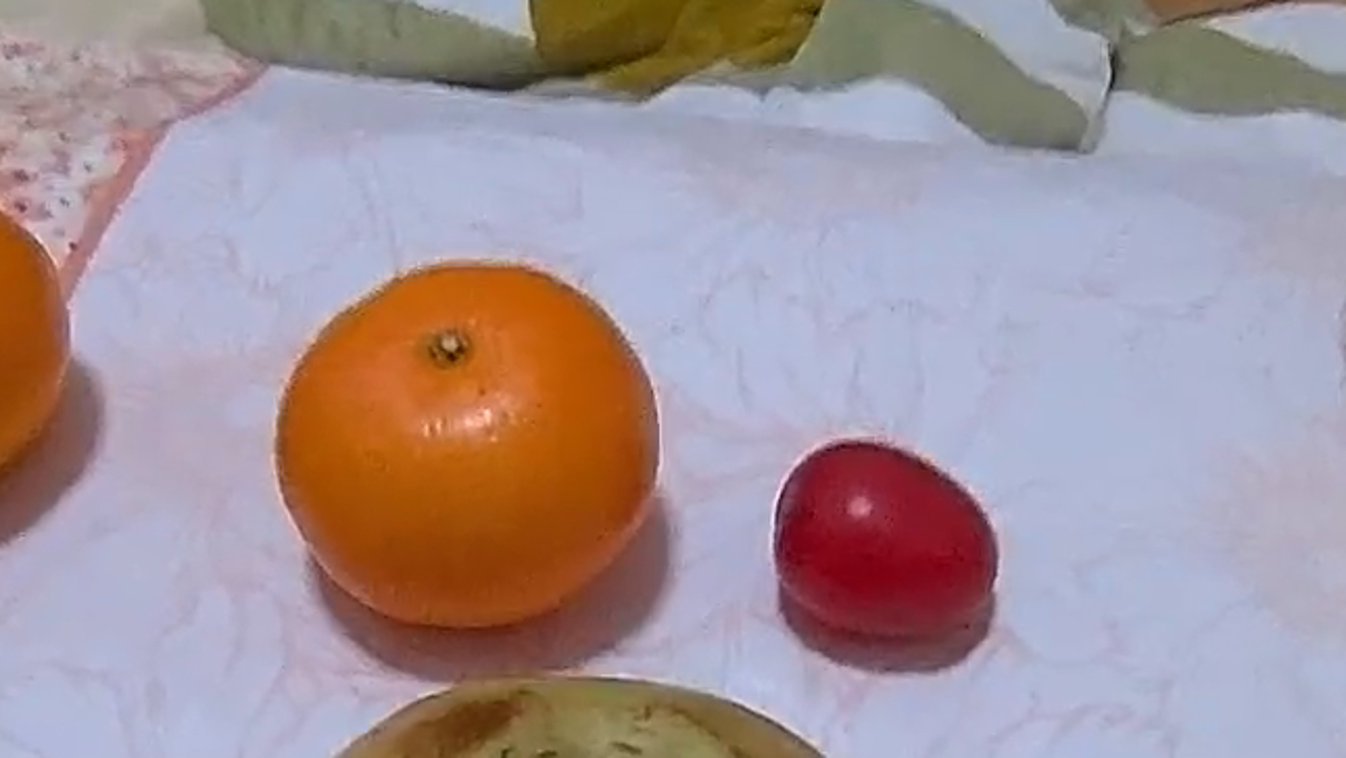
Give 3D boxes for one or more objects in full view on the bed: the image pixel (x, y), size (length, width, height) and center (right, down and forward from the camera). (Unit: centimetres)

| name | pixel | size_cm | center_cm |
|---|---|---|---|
| red cherry tomato | [873, 539] | [3.2, 2.4, 2.4] | [3.2, 2.7, 23.7] |

